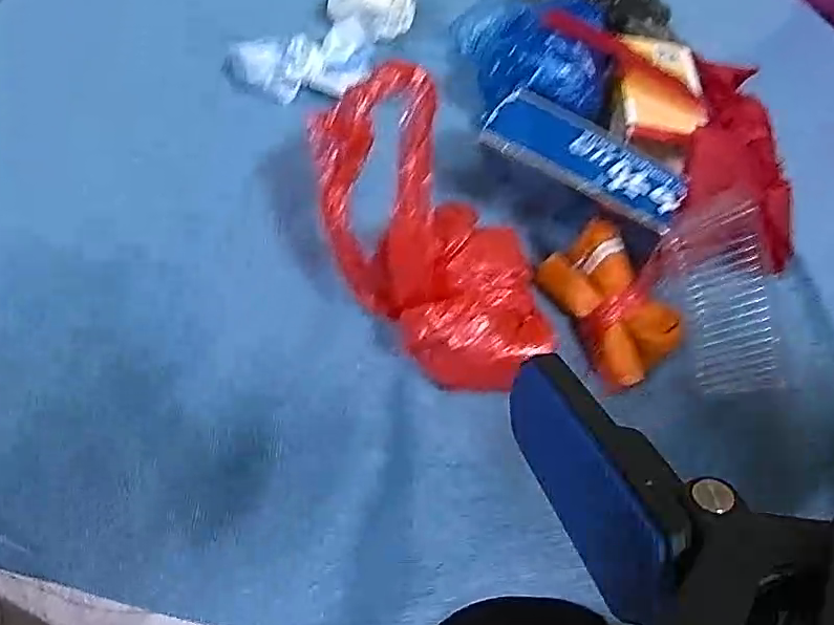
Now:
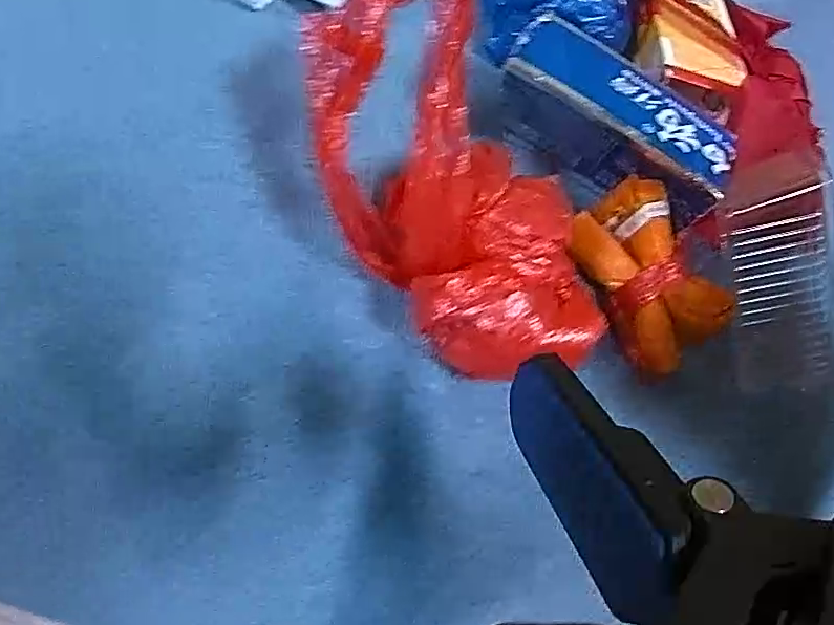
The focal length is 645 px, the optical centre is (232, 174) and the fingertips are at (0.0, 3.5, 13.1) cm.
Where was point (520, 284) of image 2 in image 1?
[483, 310]
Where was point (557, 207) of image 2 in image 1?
[513, 249]
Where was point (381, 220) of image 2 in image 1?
[375, 267]
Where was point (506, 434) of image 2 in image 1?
[492, 435]
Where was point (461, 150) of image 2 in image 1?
[427, 209]
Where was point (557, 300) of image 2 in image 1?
[517, 322]
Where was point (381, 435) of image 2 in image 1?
[381, 439]
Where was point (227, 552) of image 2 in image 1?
[255, 540]
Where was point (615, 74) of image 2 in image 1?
[573, 138]
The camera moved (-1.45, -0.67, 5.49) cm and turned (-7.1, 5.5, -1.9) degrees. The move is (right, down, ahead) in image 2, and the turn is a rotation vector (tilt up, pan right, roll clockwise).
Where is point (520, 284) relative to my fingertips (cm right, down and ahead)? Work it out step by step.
Match in image 1: (483, 310)
Lens distortion: large, but it has little effect on this depth
Without the rotation = (483, 310) rotated by (7.1, -5.5, 1.9) degrees = (407, 232)
Parallax in x = 407 - 520 = -113 px
Pixels from centre = 407 - 232 = 175 px
Depth = (focal length * move right - pixels from centre * move ahead) / parallax = (645 * (-1.45) - 175 * 5.49) / (-113) = (-935.25 - 960.75) / (-113) = -1896 / (-113) = 16.8 cm
Right of the camera ~ 8.2 cm
Down from the camera ~ 3.1 cm
From the fingertips = (right, down, depth) - fingertips = (8.2, 3.1, 16.8) - (0.0, 3.5, 13.1) = (8.2, -0.4, 3.7) cm
Between the fingers? no
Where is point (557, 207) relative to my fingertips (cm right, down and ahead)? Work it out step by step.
Match in image 1: (513, 249)
Lens distortion: large, but it has little effect on this depth
Without the rotation = (513, 249) rotated by (7.1, -5.5, 1.9) degrees = (439, 175)
Parallax in x = 439 - 557 = -118 px
Pixels from centre = 439 - 232 = 207 px
Depth = (focal length * move right - pixels from centre * move ahead) / parallax = (645 * (-1.45) - 207 * 5.49) / (-118) = (-935.25 - 1136.43) / (-118) = -2071.68 / (-118) = 17.6 cm
Right of the camera ~ 9.8 cm
Down from the camera ~ 1.0 cm
From the fingertips = (right, down, depth) - fingertips = (9.8, 1.0, 17.6) - (0.0, 3.5, 13.1) = (9.8, -2.5, 4.5) cm
Between the fingers? no
